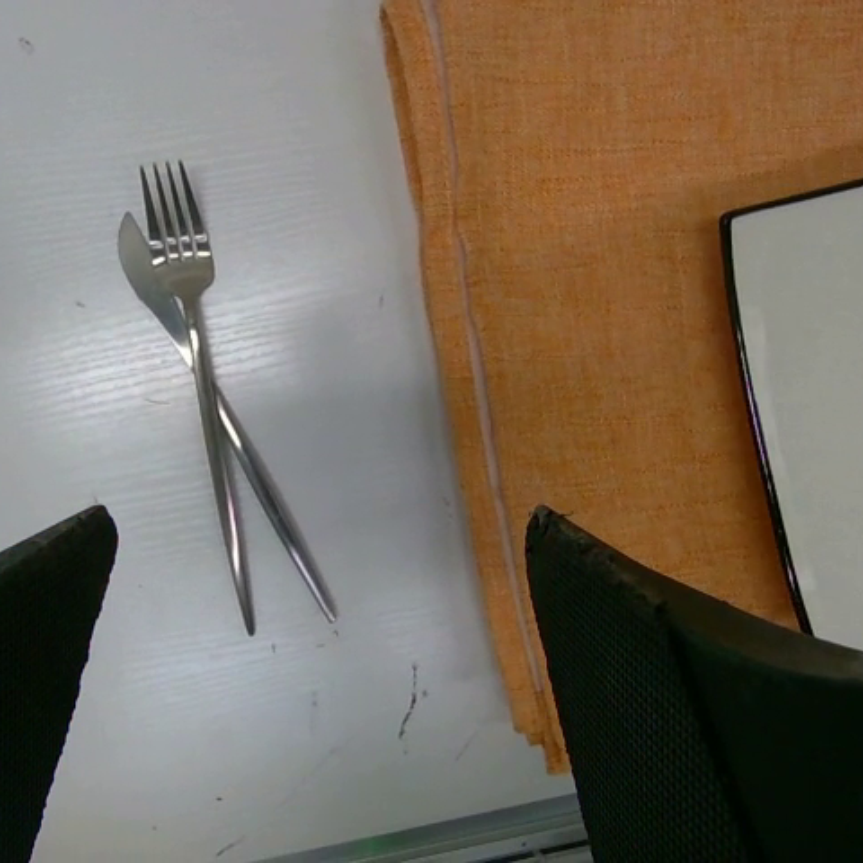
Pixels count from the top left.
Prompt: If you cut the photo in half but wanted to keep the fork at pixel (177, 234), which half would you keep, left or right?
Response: left

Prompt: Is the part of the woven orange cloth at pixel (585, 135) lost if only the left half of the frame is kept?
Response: yes

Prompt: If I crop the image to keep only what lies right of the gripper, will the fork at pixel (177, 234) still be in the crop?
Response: no

